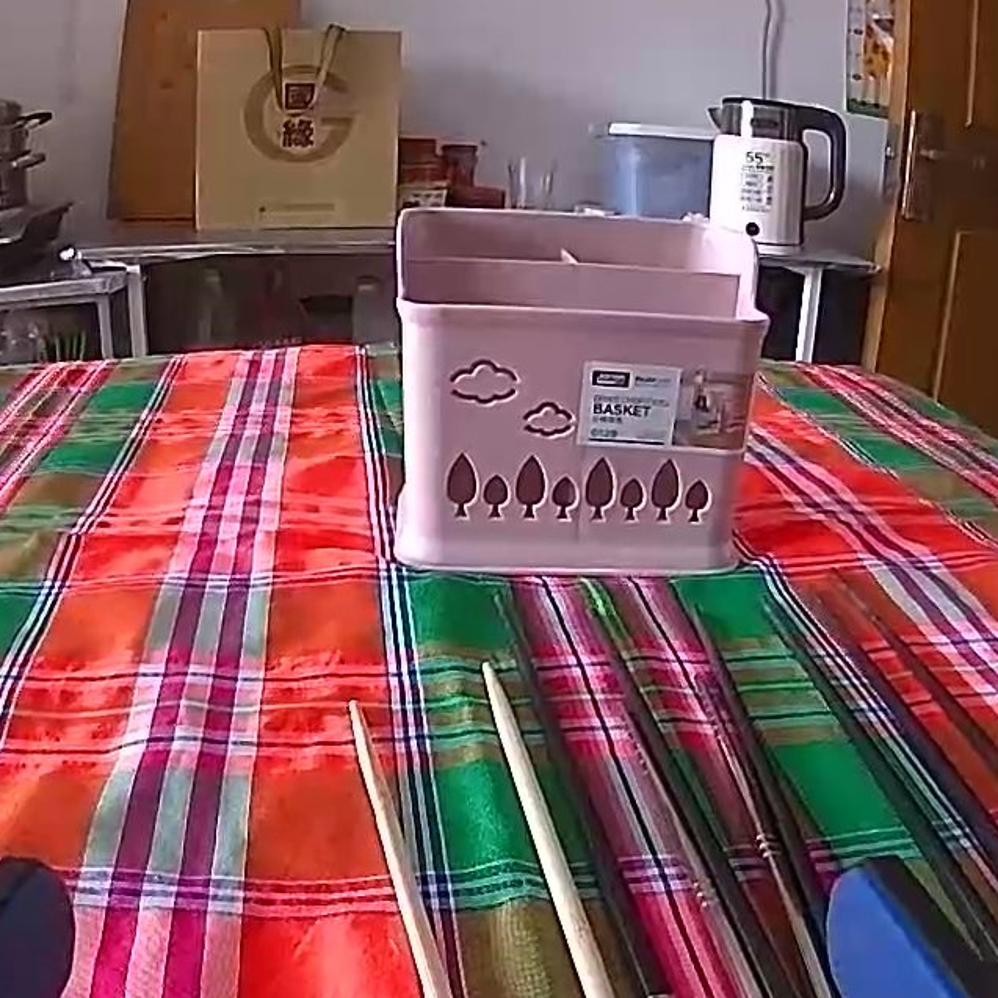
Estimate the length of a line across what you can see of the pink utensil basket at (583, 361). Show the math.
True size: about 13.9 cm
Opposite edges: (402, 388), (750, 396)
Size in the image = sqrt((750 - 402)^2 + (396 - 388)^2) = 348 px
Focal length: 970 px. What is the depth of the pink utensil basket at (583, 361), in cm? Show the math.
Distance from the camera = focal length * true size / size in the image = 970 * 13.9 / 348 = 38.7 cm
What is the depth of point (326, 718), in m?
0.302
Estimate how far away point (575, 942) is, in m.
0.217
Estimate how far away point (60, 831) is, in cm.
24.3
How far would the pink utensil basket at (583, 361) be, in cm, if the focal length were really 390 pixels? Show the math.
Distance from the camera = focal length * true size / size in the image = 390 * 13.9 / 348 = 15.6 cm
